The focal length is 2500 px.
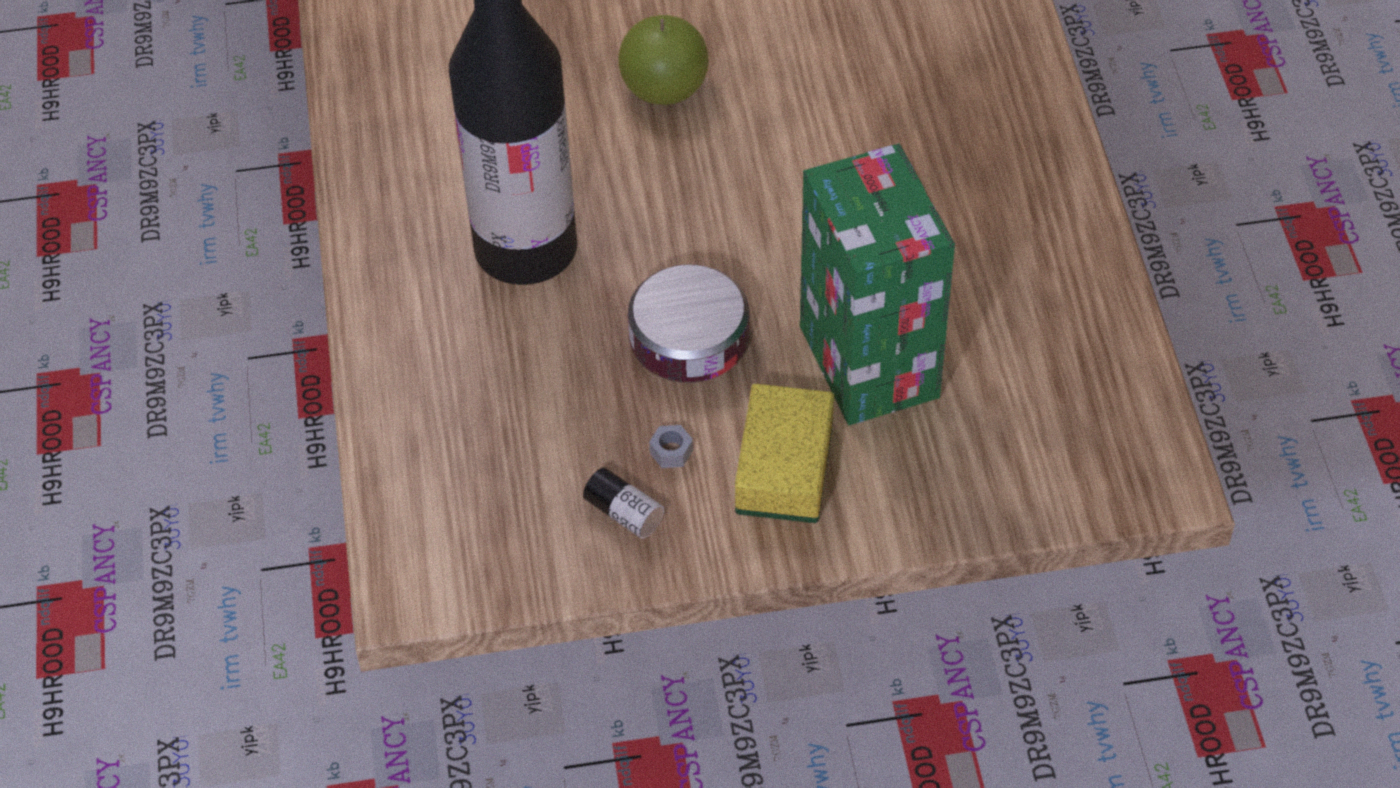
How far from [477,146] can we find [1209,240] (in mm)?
1157

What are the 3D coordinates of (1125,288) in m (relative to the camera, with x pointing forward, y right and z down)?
(1.788, 0.305, -0.076)

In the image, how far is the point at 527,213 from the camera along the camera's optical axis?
5.703 feet

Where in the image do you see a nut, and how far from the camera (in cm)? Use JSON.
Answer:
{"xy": [671, 437], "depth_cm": 170.9}

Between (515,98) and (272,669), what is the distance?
86.3 cm

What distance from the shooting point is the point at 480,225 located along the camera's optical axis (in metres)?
1.764

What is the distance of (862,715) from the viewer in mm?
2290

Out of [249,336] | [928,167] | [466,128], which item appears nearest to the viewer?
[466,128]

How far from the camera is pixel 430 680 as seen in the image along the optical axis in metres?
2.320

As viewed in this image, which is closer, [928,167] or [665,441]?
[665,441]

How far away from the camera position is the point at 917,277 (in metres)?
1.613

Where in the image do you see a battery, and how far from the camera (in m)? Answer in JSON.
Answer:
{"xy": [623, 502], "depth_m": 1.654}

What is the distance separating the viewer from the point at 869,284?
5.251 feet

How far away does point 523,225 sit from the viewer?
1748 mm

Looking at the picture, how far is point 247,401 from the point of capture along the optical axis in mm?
2519

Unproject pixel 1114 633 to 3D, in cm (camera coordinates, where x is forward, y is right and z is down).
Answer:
(233.7, 38.8, 22.4)

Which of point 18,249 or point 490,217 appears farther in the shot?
point 18,249

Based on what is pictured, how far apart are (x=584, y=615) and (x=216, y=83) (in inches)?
52.65

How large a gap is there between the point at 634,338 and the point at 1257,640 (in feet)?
2.832
